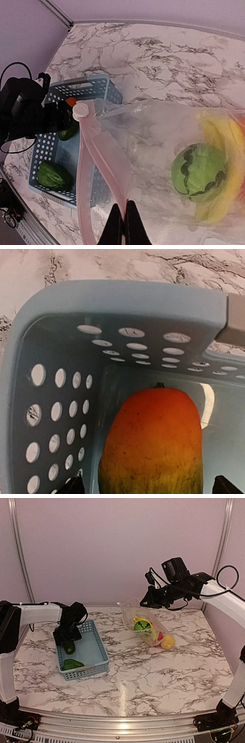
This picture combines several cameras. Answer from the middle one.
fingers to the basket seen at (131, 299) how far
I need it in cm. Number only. 8.9
